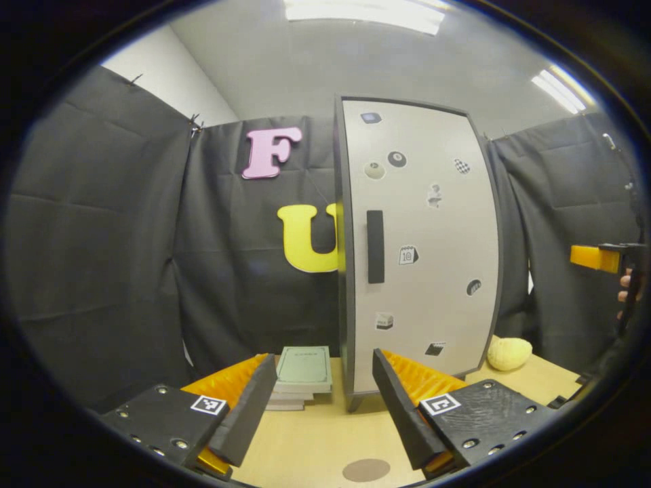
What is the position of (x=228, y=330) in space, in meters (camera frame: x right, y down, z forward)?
(-0.456, 0.463, 0.875)

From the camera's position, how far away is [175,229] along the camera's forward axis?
872 millimetres

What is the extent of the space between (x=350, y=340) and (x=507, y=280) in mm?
988

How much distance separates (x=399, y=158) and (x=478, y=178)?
0.226 metres

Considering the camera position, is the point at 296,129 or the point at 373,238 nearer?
the point at 373,238

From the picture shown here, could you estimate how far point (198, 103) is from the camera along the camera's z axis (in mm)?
1380

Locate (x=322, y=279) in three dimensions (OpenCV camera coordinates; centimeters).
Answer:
(-1.3, 17.3, 91.3)

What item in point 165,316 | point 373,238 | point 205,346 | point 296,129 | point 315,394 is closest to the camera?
point 373,238

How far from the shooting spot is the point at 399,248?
42.0 centimetres

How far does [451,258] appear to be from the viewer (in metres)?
0.419

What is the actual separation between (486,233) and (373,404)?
662 mm

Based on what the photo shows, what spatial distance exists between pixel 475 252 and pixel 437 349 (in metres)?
0.277

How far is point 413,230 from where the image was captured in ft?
1.386

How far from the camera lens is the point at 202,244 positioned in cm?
88.9

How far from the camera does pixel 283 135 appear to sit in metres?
1.008

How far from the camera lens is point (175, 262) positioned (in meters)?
0.861

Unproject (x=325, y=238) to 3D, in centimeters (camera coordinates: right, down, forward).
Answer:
(0.2, -2.8, 93.6)

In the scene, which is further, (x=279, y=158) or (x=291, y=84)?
(x=291, y=84)

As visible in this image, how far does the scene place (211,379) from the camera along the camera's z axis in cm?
9.5

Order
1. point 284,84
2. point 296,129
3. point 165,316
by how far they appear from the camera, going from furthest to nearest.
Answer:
point 284,84
point 296,129
point 165,316

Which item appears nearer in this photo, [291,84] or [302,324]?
[302,324]

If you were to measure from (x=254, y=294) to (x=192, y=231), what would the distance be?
1.481 ft

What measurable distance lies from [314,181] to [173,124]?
3.029 ft
